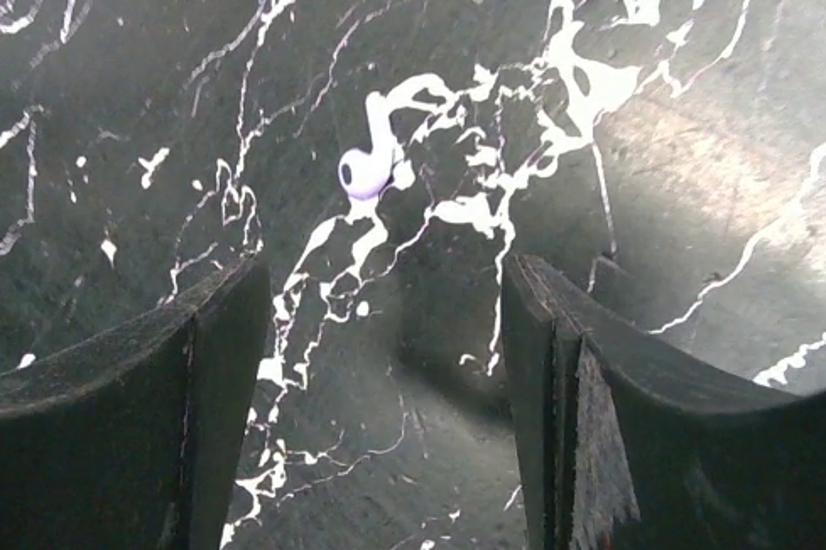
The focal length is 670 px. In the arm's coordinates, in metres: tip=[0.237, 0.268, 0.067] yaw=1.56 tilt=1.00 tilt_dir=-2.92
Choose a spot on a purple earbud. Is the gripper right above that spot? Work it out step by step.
Purple earbud: pixel (365, 169)
Where the gripper would land: (447, 260)
Gap right in the picture ≈ -0.025 m
Gap up in the picture ≈ 0.028 m
Picture right, in the arm's axes = (cos(yaw), sin(yaw)) = (cos(1.56), sin(1.56)) = (0.011, 1.000)
Picture up, in the arm's axes = (-sin(yaw), cos(yaw)) = (-1.000, 0.011)
Move = gap right × picture right + gap up × picture up = -0.025 × (0.011, 1.000) + 0.028 × (-1.000, 0.011) = (-0.028, -0.025) m
Goal = tip + move = (0.237, 0.268) + (-0.028, -0.025) = (0.209, 0.243) m
Length of the move = √((-0.028)² + (-0.025)²) = 0.038 m
Lined up (within 0.02 m)? 0.038 ≥ 0.02, so no
